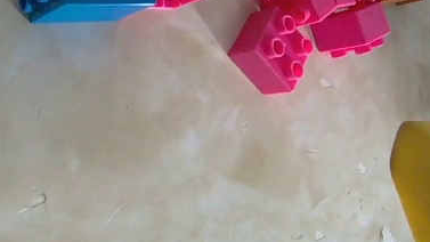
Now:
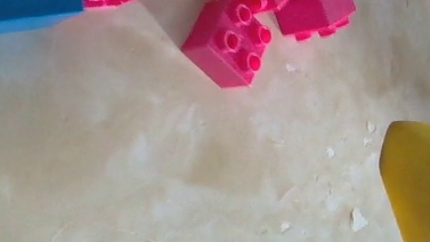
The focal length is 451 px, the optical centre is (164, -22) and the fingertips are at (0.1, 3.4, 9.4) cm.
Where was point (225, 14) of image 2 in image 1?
[270, 23]
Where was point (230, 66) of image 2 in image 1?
[275, 71]
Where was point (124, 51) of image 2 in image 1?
[179, 50]
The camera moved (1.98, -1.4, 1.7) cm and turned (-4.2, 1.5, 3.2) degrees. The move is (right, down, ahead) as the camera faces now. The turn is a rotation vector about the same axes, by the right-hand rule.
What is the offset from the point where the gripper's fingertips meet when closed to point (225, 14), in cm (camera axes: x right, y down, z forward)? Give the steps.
Match in image 1: (270, 23)
Lens distortion: small
Corrected for the turn = (270, 23) rotated by (4.2, -1.5, -3.2) degrees = (259, -16)
Shift in x = 259 - 225 = 34 px
Pixels from centre = 259 - 164 = 95 px
Depth = (focal length * move right - pixels from centre * move ahead) / shift = (451 * 1.98 - 95 * 1.7) / 34 = (892.98 - 161.5) / 34 = 731.48 / 34 = 21.5 cm
Right of the camera = (x - centre x) * depth / focal length = (225 - 164) * 21.5 / 451 = 2.9 cm
Down from the camera = (y - centre y) * depth / focal length = (14 - (-22)) * 21.5 / 451 = 1.7 cm
Offset = (right, down, depth) - fingertips = (2.9, 1.7, 21.5) - (0.1, 3.4, 9.4) = (2.8, -1.7, 12.1) cm
Between the fingers? no
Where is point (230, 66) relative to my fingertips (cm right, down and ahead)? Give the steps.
Match in image 1: (275, 71)
Lens distortion: small
Corrected for the turn = (275, 71) rotated by (4.2, -1.5, -3.2) degrees = (265, 31)
Shift in x = 265 - 230 = 35 px
Pixels from centre = 265 - 164 = 101 px
Depth = (focal length * move right - pixels from centre * move ahead) / shift = (451 * 1.98 - 101 * 1.7) / 35 = (892.98 - 171.7) / 35 = 721.28 / 35 = 20.6 cm
Right of the camera = (x - centre x) * depth / focal length = (230 - 164) * 20.6 / 451 = 3.0 cm
Down from the camera = (y - centre y) * depth / focal length = (66 - (-22)) * 20.6 / 451 = 4.0 cm
Offset = (right, down, depth) - fingertips = (3.0, 4.0, 20.6) - (0.1, 3.4, 9.4) = (2.9, 0.6, 11.2) cm
Between the fingers? no
